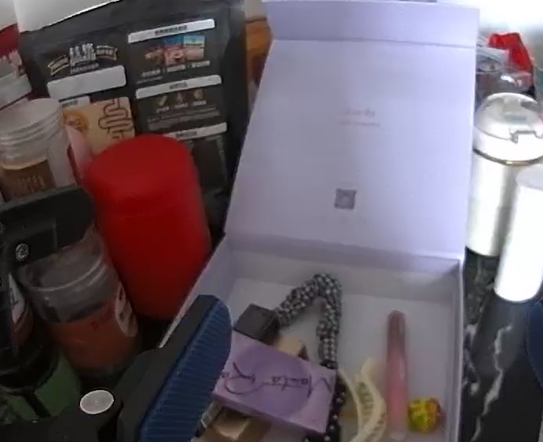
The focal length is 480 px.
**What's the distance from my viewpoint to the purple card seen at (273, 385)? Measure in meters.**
It's 0.321 m away.

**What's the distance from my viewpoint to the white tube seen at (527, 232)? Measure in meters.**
It's 0.377 m away.

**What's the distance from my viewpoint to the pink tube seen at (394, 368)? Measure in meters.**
It's 0.360 m away.

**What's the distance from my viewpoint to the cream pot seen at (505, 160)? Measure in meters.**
It's 0.402 m away.

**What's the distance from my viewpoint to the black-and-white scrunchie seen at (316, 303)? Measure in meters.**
It's 0.452 m away.

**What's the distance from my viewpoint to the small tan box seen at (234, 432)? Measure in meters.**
It's 0.316 m away.

